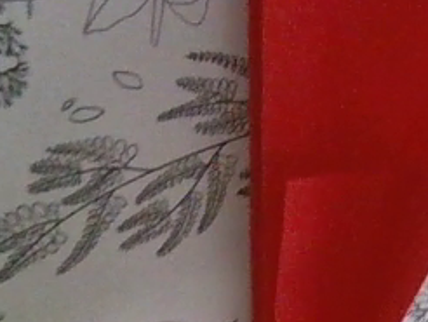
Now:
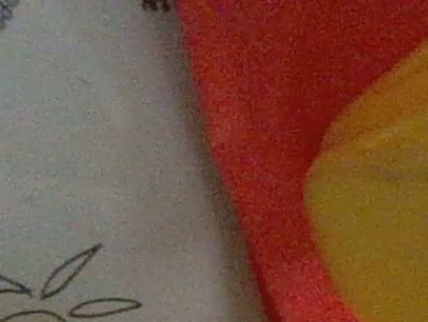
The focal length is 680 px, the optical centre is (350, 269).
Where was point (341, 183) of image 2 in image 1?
moved
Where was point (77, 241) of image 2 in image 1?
[227, 317]
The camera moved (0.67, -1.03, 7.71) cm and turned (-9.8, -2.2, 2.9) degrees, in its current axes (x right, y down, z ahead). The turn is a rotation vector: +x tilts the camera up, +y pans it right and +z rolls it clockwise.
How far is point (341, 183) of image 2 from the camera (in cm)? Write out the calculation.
In image 1: it moved, so can't triangulate
Depth ≈ 6.1 cm
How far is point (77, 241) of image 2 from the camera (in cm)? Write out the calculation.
In image 1: (227, 317)
Lens distortion: small
Corrected for the turn = (227, 317) rotated by (9.8, 2.2, -2.9) degrees = (253, 206)
Shift in x = 253 - 77 = 176 px
Pixels from centre = 253 - 350 = -97 px
Depth = (focal length · move right - pixels from centre · move ahead) / shift = (680 · 0.67 - (-97) · 7.71) / 176 = (455.6 - (-747.87)) / 176 = 1203.47 / 176 = 6.8 cm
